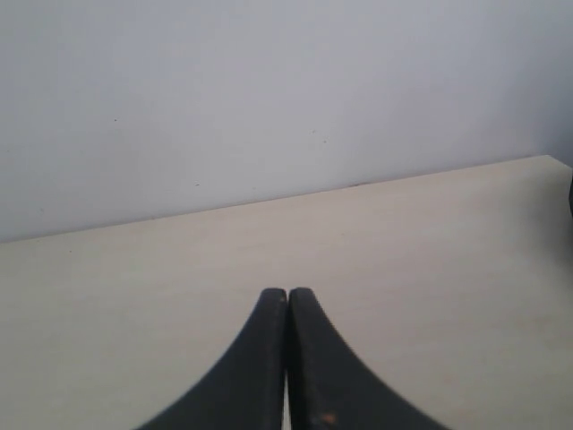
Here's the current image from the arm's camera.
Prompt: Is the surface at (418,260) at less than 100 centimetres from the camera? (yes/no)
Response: yes

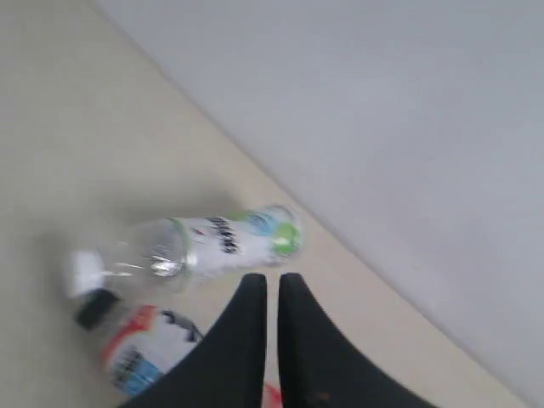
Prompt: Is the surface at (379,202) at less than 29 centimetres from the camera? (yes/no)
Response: no

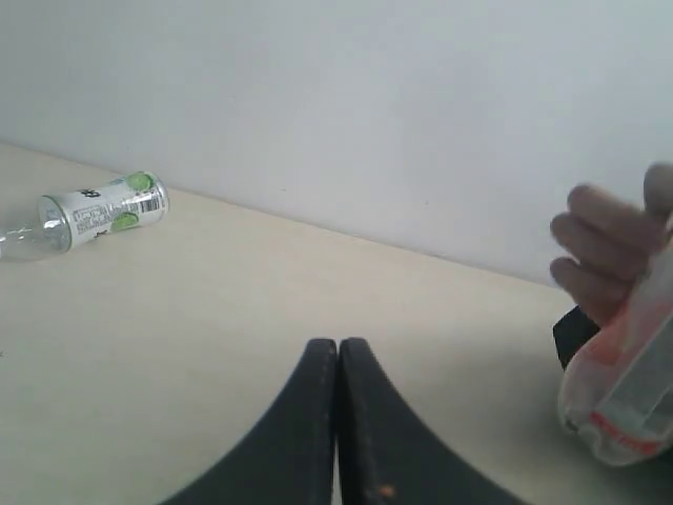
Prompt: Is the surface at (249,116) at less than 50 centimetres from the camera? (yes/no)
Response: no

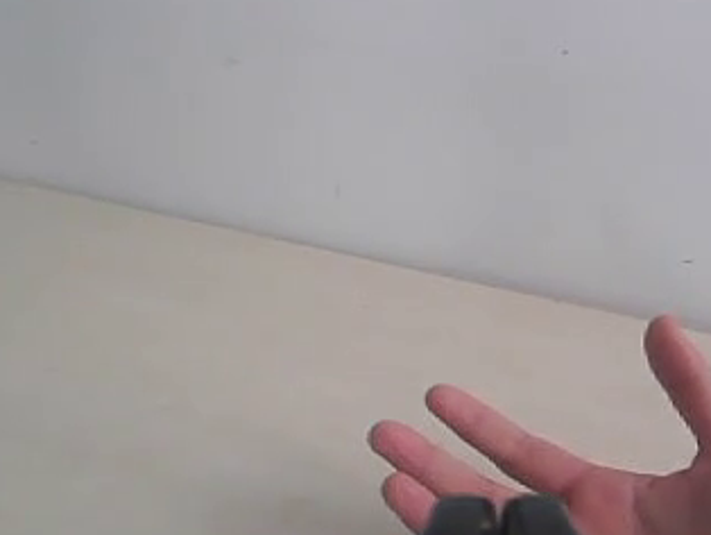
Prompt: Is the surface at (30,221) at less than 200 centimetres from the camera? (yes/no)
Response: yes

